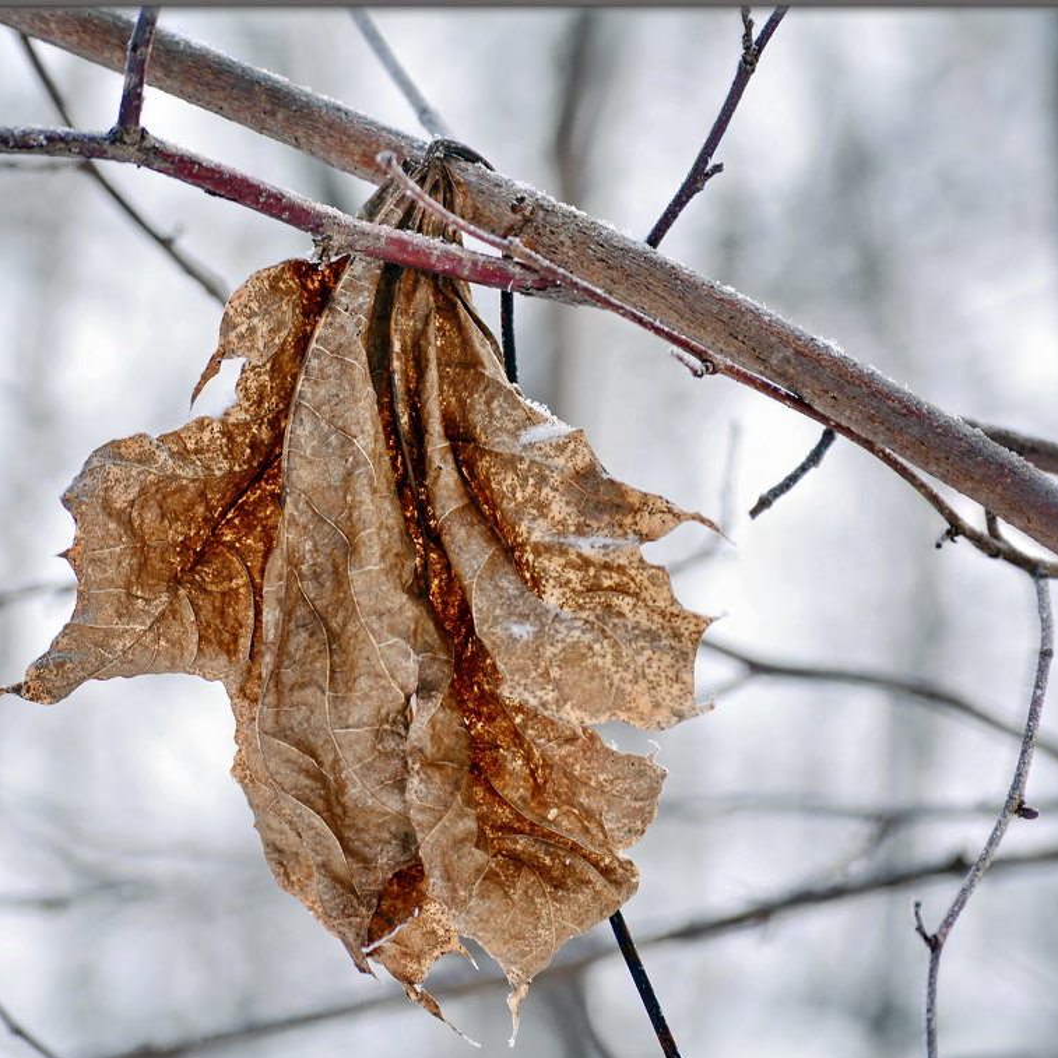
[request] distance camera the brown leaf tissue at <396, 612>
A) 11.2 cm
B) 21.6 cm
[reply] B)
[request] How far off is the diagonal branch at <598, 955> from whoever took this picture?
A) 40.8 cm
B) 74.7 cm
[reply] A)
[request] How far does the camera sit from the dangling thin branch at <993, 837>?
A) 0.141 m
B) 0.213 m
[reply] B)
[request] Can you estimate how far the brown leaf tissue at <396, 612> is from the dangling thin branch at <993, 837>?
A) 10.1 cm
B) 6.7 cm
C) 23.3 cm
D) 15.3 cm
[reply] A)
